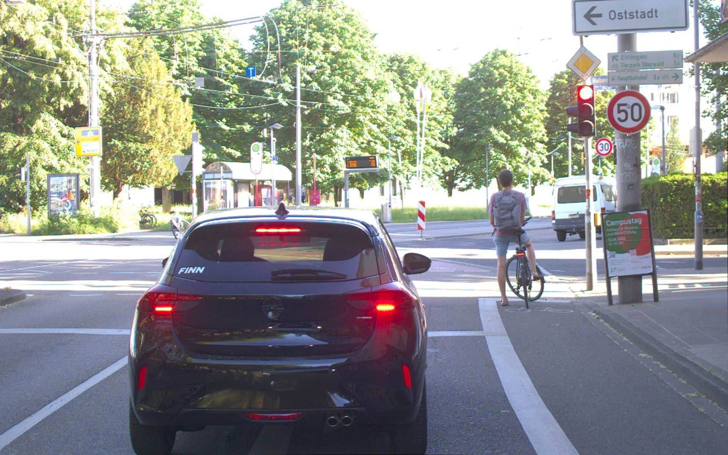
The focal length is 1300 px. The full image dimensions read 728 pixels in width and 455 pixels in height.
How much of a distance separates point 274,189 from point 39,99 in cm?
1193

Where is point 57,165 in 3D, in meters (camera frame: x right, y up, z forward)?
(-14.27, 2.66, 61.08)

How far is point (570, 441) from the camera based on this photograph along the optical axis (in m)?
8.16

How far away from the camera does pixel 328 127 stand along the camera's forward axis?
76.2m

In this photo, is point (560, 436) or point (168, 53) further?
point (168, 53)

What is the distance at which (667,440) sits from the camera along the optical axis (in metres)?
8.22

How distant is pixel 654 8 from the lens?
17.3 meters

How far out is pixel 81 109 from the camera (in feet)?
215

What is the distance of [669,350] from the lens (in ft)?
39.2

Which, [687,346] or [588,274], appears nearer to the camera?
[687,346]

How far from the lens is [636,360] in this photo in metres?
12.1

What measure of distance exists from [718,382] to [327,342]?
13.5 feet

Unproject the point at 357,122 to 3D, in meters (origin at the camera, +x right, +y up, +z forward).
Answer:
(-0.25, 5.93, 76.92)

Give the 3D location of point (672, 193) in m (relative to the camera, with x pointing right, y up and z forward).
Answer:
(8.76, 0.83, 36.67)

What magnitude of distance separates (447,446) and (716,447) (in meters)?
1.66

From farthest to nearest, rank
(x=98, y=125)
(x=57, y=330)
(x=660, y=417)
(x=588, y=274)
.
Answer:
(x=98, y=125) → (x=588, y=274) → (x=57, y=330) → (x=660, y=417)

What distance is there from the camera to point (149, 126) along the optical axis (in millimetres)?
63700

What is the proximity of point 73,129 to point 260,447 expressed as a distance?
55476 mm

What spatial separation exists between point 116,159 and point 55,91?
21.6 feet

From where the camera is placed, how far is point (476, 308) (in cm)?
1758

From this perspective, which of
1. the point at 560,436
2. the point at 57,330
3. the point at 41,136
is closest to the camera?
the point at 560,436

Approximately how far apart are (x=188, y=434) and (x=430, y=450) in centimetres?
137
